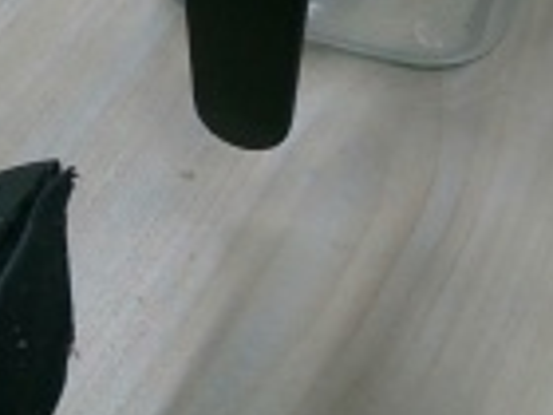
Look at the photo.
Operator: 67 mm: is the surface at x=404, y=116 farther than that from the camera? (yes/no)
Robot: Yes
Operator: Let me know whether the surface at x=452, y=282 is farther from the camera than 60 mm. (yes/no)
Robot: Yes
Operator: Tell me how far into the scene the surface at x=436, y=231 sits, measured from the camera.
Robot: About 148 mm.
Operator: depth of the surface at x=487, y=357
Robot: 137 mm.
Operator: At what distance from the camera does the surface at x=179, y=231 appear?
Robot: 148 mm.
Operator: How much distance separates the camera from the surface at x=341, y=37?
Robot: 157 mm from the camera.
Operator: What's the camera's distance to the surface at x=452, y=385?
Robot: 135 mm.
